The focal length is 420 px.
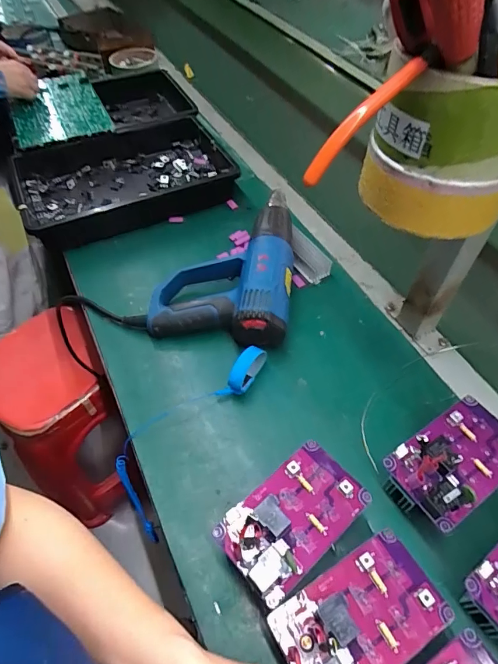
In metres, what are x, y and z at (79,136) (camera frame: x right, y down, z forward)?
(-0.309, -0.357, 0.765)

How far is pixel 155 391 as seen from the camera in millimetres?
545

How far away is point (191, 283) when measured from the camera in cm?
63.5

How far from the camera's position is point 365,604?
35.9cm

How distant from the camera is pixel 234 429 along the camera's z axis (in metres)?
0.517

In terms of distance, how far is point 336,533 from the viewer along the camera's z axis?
0.394 m

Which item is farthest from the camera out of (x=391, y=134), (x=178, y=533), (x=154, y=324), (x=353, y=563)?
(x=154, y=324)

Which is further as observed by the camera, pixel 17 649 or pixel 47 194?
pixel 47 194

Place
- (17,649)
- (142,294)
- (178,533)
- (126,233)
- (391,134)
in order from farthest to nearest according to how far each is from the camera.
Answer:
(126,233) → (142,294) → (178,533) → (391,134) → (17,649)

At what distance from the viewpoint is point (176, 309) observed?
1.893 ft

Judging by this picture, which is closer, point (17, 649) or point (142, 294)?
point (17, 649)

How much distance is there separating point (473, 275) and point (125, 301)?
0.514 meters

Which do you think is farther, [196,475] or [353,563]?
[196,475]

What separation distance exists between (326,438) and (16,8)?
4.716 feet

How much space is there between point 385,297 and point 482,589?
0.386 m

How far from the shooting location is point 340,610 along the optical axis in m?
0.339

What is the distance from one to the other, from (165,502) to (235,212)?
499 millimetres

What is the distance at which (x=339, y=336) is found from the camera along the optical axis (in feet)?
1.982

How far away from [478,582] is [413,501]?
0.268 ft

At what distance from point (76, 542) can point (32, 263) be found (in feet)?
2.831

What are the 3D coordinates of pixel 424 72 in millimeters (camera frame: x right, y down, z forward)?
(118, -174, 281)

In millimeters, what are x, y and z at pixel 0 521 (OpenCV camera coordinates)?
(-174, 132, 294)

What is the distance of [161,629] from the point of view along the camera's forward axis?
0.290 metres
